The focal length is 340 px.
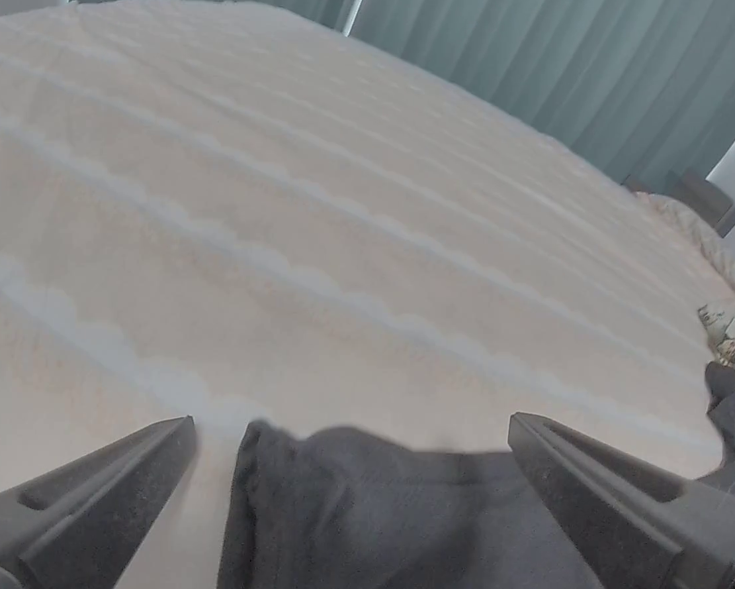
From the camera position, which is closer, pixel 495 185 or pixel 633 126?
pixel 495 185

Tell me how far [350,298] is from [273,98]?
10.01 inches

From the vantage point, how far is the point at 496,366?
0.592 feet

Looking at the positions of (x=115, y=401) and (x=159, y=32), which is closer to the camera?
(x=115, y=401)

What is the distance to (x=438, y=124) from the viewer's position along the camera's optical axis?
0.475 meters

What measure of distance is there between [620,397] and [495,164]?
0.349 meters

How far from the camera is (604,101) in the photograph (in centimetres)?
113.5

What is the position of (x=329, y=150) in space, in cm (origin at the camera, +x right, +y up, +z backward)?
(-3.1, 11.9, -27.0)

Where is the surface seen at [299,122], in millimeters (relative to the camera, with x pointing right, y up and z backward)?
(-62, 156, -286)

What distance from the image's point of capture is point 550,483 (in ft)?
0.253

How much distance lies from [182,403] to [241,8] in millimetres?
994

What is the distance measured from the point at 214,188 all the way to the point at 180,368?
0.114 m

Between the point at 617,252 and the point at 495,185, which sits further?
the point at 617,252

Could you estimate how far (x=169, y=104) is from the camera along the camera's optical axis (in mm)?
223

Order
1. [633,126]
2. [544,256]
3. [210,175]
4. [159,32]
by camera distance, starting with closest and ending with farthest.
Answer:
[210,175] → [544,256] → [159,32] → [633,126]

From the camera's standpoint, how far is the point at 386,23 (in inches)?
42.64

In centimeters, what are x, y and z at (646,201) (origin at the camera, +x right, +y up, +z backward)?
(106.4, 32.0, -107.0)

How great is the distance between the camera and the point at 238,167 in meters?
0.204

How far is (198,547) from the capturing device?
0.081 metres

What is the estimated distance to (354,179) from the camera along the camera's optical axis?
25.2cm

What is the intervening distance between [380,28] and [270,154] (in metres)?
1.274

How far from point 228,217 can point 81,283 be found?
0.267 feet

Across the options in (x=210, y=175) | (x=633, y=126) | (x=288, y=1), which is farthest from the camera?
(x=633, y=126)
